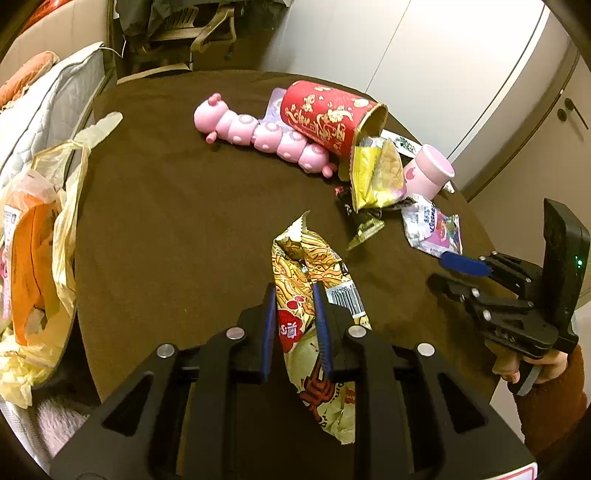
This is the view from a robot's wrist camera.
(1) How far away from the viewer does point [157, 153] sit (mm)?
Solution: 167 millimetres
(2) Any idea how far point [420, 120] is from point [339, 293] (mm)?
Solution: 655 millimetres
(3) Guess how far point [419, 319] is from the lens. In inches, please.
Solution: 6.5 inches
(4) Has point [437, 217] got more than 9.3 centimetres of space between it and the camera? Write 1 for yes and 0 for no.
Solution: 1
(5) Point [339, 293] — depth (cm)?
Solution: 11.5 centimetres
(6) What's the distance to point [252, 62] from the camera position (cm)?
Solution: 129.7 centimetres
